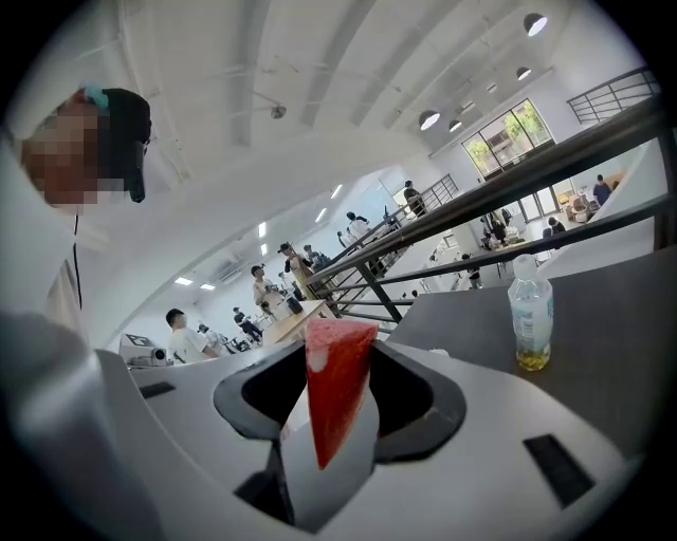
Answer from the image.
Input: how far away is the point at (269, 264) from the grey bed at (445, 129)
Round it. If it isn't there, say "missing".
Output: missing
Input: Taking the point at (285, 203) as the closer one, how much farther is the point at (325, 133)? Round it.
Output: 0.6 meters.
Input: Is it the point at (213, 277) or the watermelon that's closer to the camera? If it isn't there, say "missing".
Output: The watermelon.
